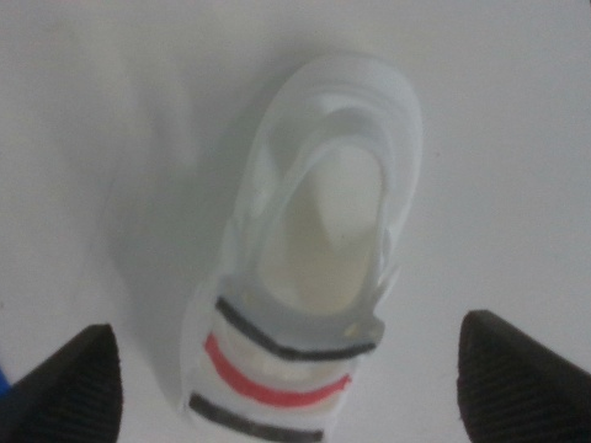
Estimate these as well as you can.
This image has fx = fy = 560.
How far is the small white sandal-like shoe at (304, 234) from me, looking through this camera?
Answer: 181mm
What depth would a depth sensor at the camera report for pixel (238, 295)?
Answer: 172mm
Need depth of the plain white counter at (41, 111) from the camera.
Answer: 176mm
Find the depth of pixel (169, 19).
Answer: 167mm
